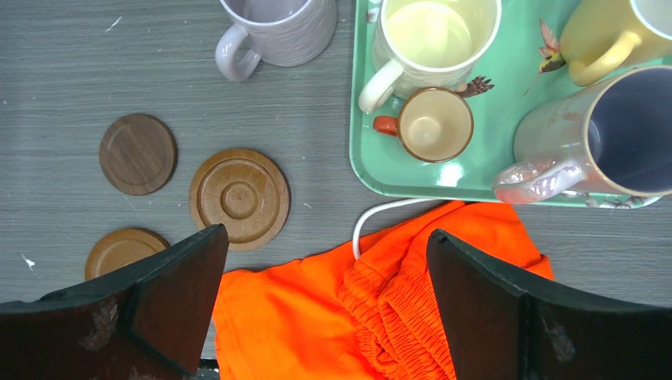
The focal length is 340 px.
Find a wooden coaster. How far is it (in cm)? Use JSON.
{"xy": [238, 191], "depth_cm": 36.7}
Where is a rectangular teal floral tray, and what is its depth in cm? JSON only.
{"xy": [395, 174], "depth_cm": 35.4}
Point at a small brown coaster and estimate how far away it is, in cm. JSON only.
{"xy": [129, 245], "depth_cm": 37.6}
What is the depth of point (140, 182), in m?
0.376
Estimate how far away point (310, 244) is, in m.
0.367
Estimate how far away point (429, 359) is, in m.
0.295
